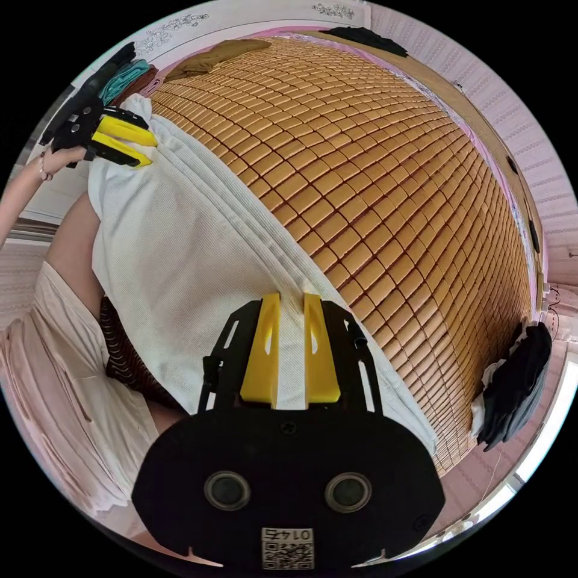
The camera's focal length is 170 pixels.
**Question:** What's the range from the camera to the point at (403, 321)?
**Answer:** The camera is 18.0cm from the point at (403, 321).

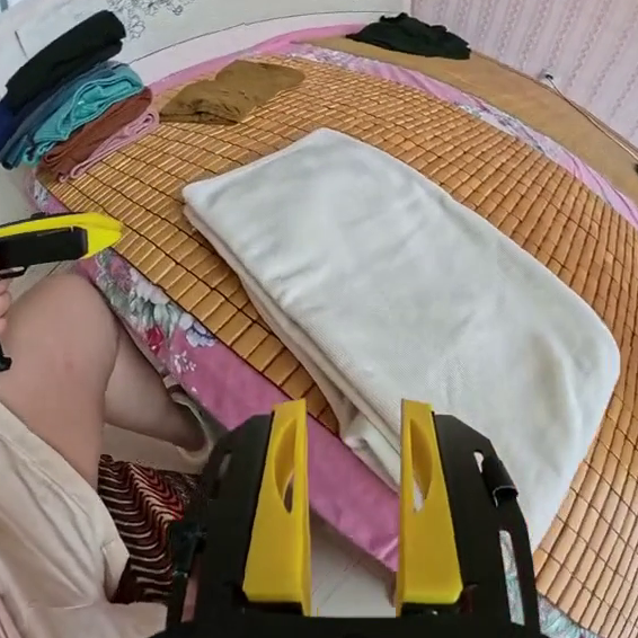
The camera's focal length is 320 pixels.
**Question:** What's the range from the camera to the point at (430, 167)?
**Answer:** The camera is 49.4cm from the point at (430, 167).

